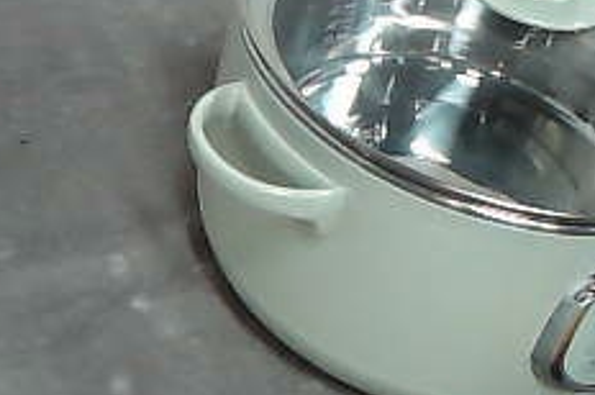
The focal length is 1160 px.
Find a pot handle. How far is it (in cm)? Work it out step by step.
Location: (309, 198)
Edges: (198, 104), (319, 230)
Size in the image = sqrt((319 - 198)^2 + (230 - 104)^2) = 175 px
Actual size ≈ 6.7 cm
Distance = focal length * actual size / size in the image = 1160 * 6.7 / 175 = 44.4 cm
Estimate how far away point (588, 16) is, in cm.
46.6
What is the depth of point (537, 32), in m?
0.468
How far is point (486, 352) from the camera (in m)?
0.462
